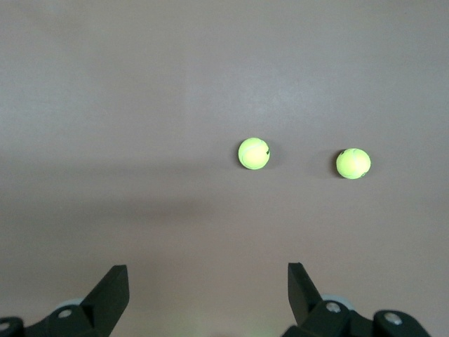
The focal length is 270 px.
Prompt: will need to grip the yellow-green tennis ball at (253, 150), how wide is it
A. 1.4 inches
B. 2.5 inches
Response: B.

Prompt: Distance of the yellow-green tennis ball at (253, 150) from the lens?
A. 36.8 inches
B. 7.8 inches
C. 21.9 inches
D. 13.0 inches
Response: C.

